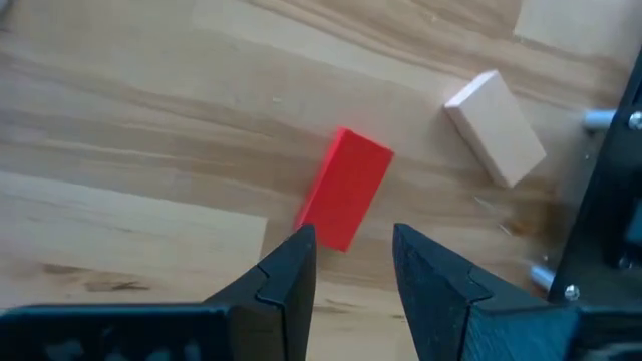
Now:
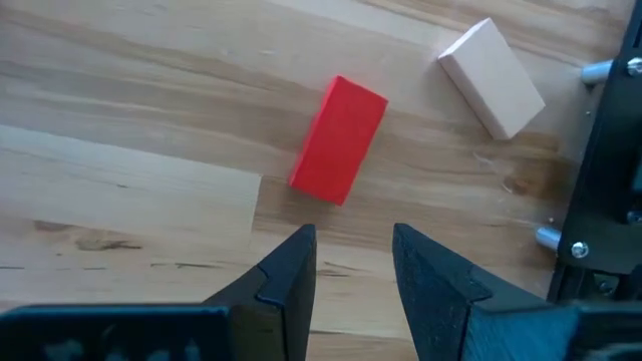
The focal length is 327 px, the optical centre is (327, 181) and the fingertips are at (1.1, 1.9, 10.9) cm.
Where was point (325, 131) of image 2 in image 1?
[332, 181]
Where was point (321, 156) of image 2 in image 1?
[328, 204]
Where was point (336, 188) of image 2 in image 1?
[341, 233]
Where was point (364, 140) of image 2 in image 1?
[370, 190]
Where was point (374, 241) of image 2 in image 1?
[374, 280]
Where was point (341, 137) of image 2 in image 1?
[347, 188]
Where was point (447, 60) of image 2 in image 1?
[454, 111]
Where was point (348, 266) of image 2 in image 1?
[348, 303]
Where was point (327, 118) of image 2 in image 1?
[335, 169]
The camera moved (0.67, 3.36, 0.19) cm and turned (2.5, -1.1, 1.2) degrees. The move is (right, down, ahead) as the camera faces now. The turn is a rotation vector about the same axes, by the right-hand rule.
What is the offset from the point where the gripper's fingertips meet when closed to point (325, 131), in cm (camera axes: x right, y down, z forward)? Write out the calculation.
Match in image 1: (332, 181)
Lens distortion: small
Corrected for the turn = (332, 181) rotated by (-2.5, 1.1, -1.2) degrees = (338, 195)
Disparity in y = 195 - 131 = 64 px
Pixels from centre = 195 - 181 = 14 px
Depth = (focal length * move down - pixels from centre * move ahead) / disparity = (327 * 3.36 - 14 * 0.19) / 64 = (1098.72 - 2.66) / 64 = 1096.06 / 64 = 17.1 cm
Right of the camera = (x - centre x) * depth / focal length = (325 - 327) * 17.1 / 327 = -0.1 cm
Down from the camera = (y - centre y) * depth / focal length = (131 - 181) * 17.1 / 327 = -2.6 cm
From the fingertips = (right, down, depth) - fingertips = (-0.1, -2.6, 17.1) - (1.1, 1.9, 10.9) = (-1.2, -4.5, 6.2) cm
Between the fingers? no
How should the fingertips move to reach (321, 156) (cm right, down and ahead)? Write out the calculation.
Match in image 1: (328, 204)
Lens distortion: small
Corrected for the turn = (328, 204) rotated by (-2.5, 1.1, -1.2) degrees = (335, 218)
Disparity in y = 218 - 156 = 62 px
Pixels from centre = 218 - 181 = 37 px
Depth = (focal length * move down - pixels from centre * move ahead) / disparity = (327 * 3.36 - 37 * 0.19) / 62 = (1098.72 - 7.03) / 62 = 1091.69 / 62 = 17.6 cm
Right of the camera = (x - centre x) * depth / focal length = (321 - 327) * 17.6 / 327 = -0.3 cm
Down from the camera = (y - centre y) * depth / focal length = (156 - 181) * 17.6 / 327 = -1.3 cm
From the fingertips = (right, down, depth) - fingertips = (-0.3, -1.3, 17.6) - (1.1, 1.9, 10.9) = (-1.4, -3.2, 6.7) cm
Between the fingers? no
